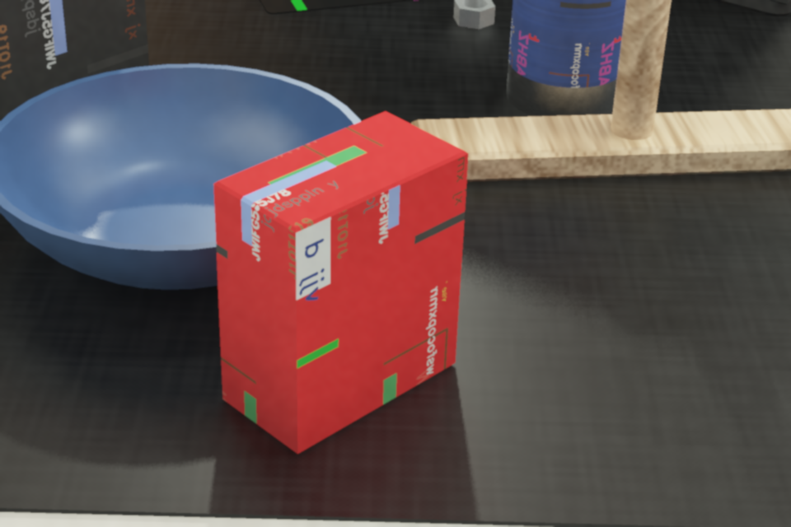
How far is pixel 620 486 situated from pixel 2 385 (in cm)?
17.9

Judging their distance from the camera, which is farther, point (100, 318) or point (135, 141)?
point (135, 141)

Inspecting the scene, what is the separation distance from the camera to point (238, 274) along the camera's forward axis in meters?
0.40

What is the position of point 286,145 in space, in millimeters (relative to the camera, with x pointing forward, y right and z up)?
(526, -38, 42)

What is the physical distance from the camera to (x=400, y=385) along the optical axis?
1.415 feet

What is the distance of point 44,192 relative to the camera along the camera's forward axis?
1.639 feet

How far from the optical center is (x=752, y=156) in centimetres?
54.6

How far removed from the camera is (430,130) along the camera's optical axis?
1.795 ft

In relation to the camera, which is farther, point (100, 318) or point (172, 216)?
point (172, 216)

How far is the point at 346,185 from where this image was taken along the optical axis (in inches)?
15.35

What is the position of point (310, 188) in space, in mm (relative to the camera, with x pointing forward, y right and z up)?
(388, -22, 19)

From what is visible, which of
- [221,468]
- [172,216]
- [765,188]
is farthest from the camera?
[765,188]

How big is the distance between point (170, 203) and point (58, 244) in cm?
7.7

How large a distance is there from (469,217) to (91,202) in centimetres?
13.0

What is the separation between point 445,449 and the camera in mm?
414

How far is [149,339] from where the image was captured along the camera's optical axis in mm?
454

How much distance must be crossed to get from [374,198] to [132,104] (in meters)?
0.17

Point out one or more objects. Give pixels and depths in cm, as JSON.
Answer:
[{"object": "nut", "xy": [474, 13], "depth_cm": 65.0}, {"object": "box", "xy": [339, 276], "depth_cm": 39.0}]
